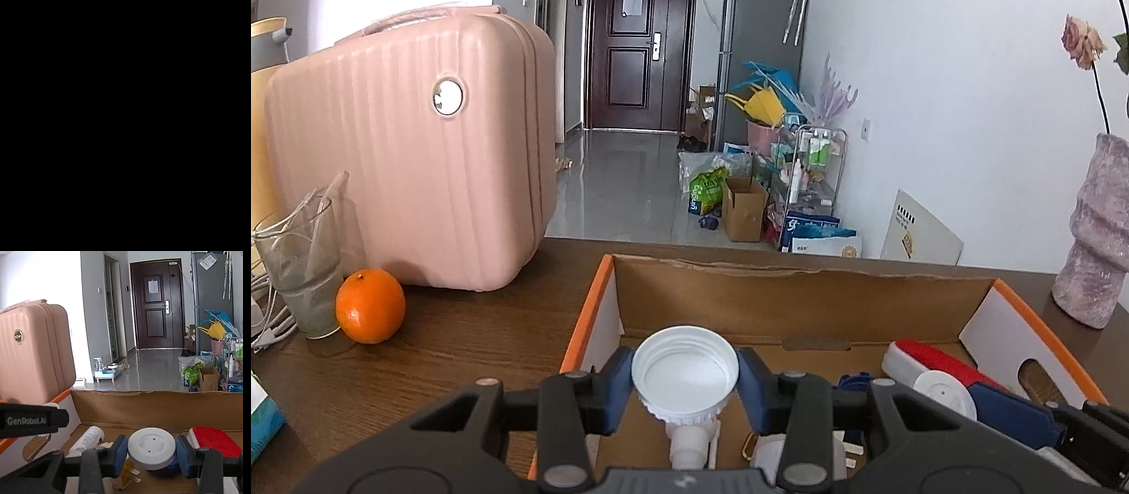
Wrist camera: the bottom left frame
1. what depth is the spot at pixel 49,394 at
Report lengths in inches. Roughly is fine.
Roughly 16 inches.
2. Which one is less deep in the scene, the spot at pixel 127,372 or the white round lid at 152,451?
The closer one is the white round lid at 152,451.
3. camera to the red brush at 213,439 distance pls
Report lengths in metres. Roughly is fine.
It's roughly 0.20 metres from the lens.
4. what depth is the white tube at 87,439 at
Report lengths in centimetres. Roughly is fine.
About 26 centimetres from the camera.
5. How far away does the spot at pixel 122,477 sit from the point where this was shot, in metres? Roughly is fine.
Approximately 0.20 metres.
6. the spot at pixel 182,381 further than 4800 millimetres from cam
No.
